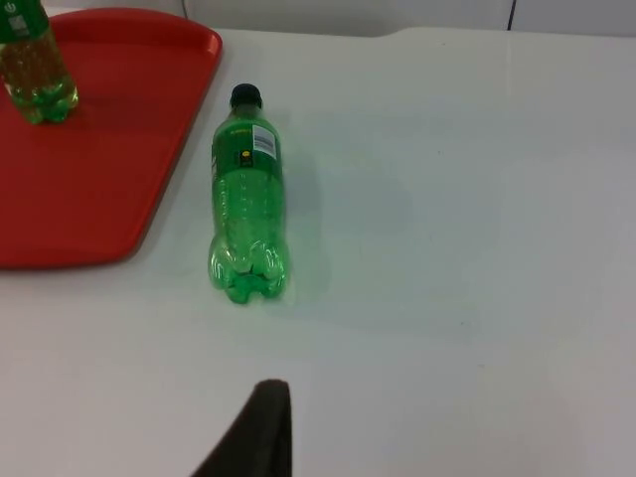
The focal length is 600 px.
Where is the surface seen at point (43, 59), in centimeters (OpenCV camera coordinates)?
(-26.1, -18.8, 58.4)

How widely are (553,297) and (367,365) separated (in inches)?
6.11

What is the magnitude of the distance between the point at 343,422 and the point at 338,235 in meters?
0.17

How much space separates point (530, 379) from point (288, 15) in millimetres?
532

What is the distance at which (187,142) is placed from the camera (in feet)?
2.00

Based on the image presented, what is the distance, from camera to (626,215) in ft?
1.70

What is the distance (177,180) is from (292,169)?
0.11 m

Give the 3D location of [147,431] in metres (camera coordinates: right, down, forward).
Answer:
(-0.114, 0.119, 0.411)

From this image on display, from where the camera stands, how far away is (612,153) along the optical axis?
0.57 m

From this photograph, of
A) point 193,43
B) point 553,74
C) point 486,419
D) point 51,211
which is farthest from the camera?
point 193,43

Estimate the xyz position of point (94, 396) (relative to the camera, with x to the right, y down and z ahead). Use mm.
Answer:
(-156, 99, 430)

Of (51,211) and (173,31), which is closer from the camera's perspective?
(51,211)

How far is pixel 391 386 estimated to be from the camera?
42.4 cm

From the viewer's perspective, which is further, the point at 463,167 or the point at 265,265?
the point at 463,167

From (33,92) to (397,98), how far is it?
0.37 meters

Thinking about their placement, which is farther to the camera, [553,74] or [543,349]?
[553,74]

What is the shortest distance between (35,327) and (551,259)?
40.9 centimetres

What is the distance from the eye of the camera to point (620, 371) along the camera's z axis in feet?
1.39

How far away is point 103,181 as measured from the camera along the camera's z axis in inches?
22.51

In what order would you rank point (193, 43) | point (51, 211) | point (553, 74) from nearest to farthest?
point (51, 211) → point (553, 74) → point (193, 43)

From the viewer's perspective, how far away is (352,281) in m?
0.48

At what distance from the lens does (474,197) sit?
54.0 centimetres

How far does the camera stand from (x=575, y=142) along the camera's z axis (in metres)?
0.58
